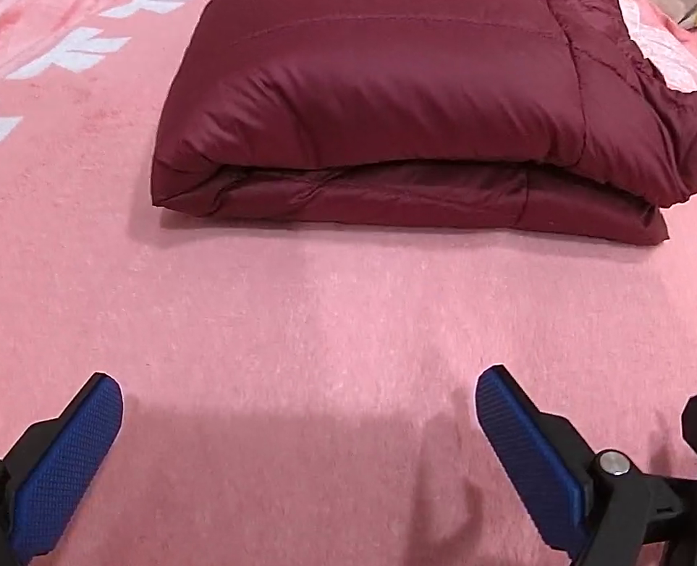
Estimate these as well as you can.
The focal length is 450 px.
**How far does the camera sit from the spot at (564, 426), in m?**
0.086

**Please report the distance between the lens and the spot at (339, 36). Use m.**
0.137

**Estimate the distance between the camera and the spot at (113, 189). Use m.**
0.179

